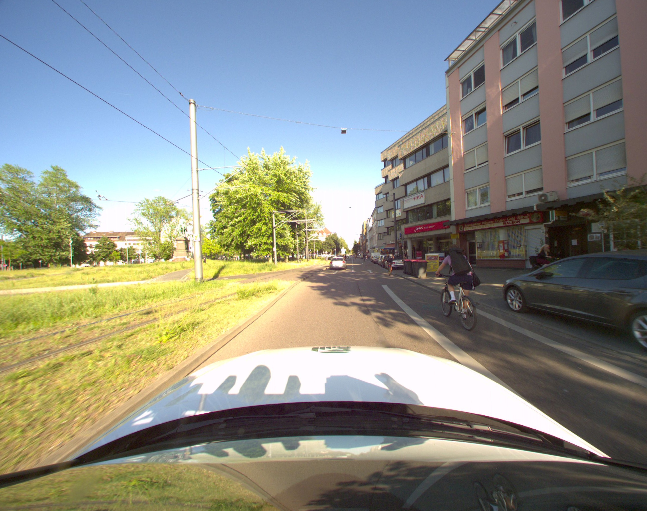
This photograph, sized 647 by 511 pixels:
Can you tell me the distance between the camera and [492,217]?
17153 mm

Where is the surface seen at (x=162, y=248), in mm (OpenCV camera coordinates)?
(-52572, -1822, 76951)

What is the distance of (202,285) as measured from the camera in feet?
43.6

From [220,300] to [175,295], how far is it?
148 inches

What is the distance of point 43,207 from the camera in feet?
146

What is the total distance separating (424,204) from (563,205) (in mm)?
19077

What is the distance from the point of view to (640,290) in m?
3.56

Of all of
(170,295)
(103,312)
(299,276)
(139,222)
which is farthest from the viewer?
(139,222)

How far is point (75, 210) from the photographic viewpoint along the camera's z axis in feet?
173

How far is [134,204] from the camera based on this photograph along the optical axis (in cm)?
7362

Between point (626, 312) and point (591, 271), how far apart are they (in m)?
0.79

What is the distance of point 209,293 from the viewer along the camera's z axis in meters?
10.8

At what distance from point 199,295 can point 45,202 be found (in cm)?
6383

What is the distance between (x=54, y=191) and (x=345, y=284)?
213 ft

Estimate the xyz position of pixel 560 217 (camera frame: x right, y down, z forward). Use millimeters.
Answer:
(12407, -1930, 12913)

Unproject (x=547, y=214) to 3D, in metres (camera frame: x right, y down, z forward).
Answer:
(12.83, -2.27, 14.18)

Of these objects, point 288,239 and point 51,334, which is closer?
point 51,334

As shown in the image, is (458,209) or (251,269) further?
(251,269)

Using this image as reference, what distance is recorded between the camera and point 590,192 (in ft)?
40.7

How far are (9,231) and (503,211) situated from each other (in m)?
72.2

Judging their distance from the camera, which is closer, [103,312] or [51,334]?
[51,334]

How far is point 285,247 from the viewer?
33717 mm

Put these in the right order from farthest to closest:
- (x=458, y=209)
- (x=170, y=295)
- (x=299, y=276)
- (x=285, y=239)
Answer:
(x=285, y=239) → (x=458, y=209) → (x=299, y=276) → (x=170, y=295)
